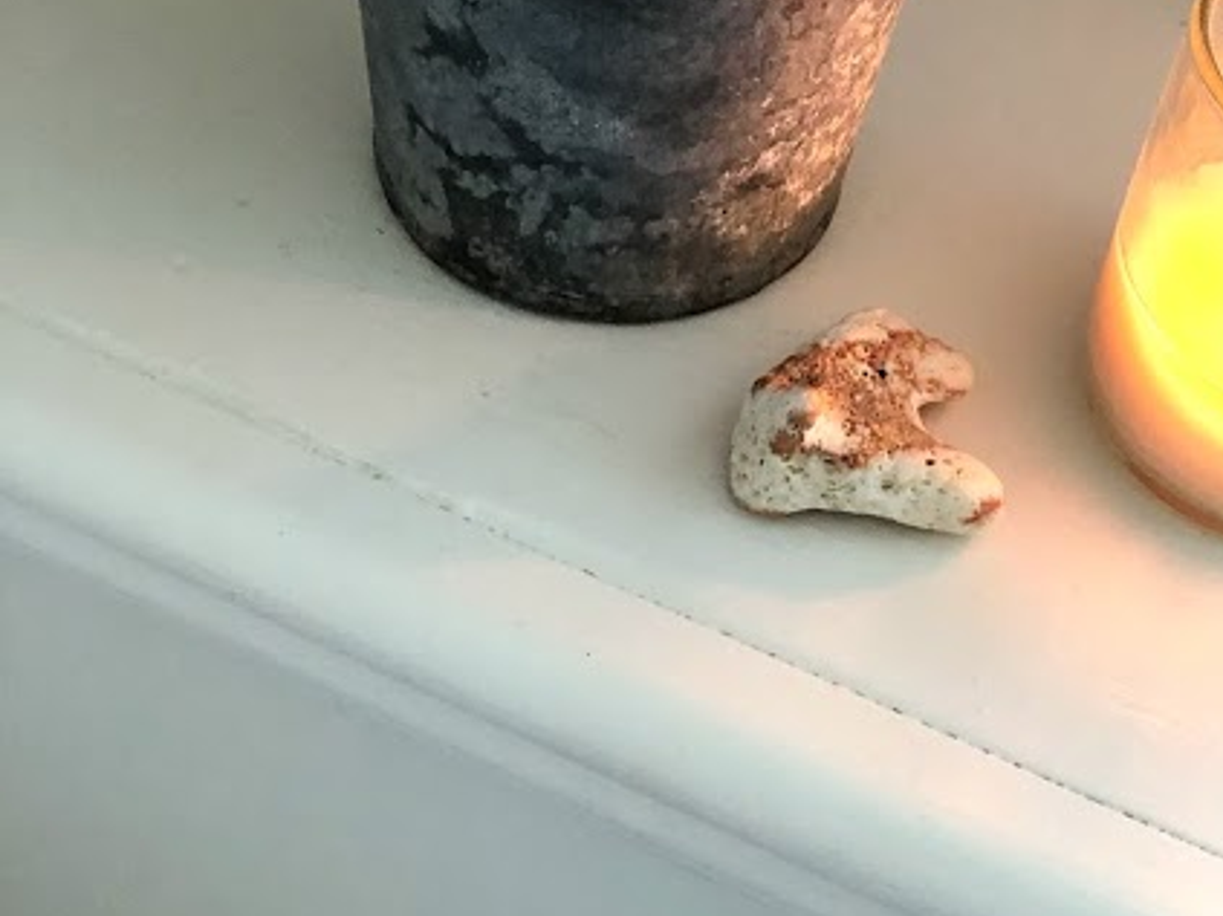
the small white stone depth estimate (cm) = 55.7
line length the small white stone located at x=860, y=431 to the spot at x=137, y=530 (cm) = 11.3
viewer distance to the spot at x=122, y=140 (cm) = 59.8
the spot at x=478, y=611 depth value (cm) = 53.8
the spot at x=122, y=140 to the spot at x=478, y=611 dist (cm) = 11.7
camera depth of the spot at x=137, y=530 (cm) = 54.4
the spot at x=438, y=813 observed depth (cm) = 57.0
